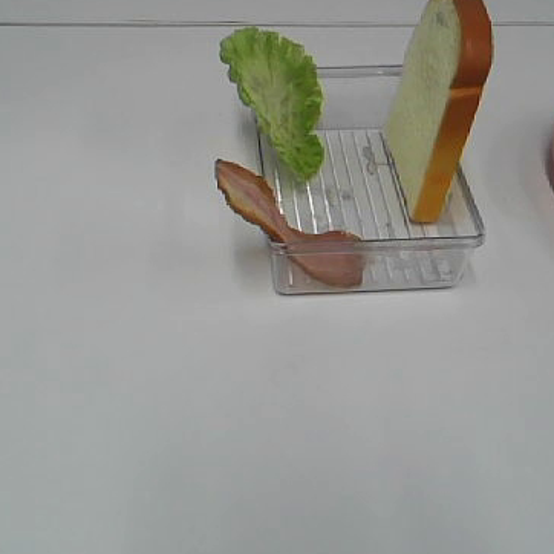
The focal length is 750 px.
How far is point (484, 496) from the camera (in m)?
0.40
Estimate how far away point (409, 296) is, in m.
0.49
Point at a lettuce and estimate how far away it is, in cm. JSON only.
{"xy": [276, 98], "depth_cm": 55.5}
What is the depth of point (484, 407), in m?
0.44
